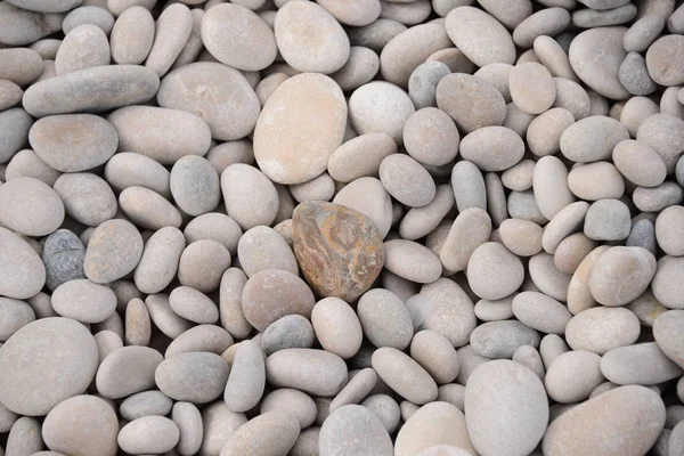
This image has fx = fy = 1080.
A ruler laid along the gray pebble at x=193, y=376 would read about 1.5 inches.
The real-world length of the dark gray stone at x=63, y=258 comes to approximately 1.4 inches.
The span of the large oval stone at x=300, y=128 from edge to edge is 2.0 inches.
Measured across, the flat stone at x=336, y=250 comes to 1.9 inches.
